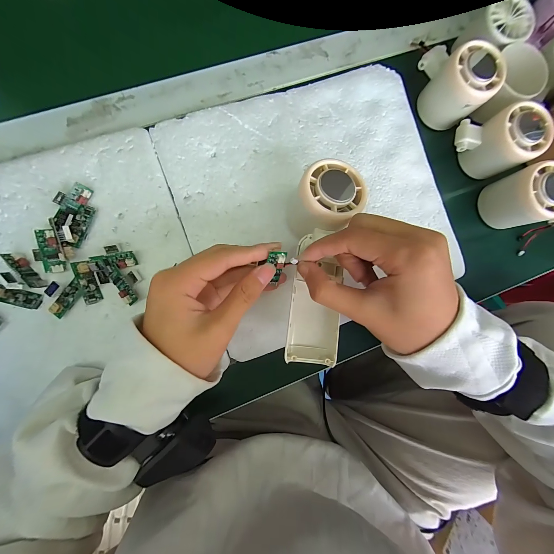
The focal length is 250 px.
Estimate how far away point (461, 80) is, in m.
0.227
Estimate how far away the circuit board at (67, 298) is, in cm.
21.9
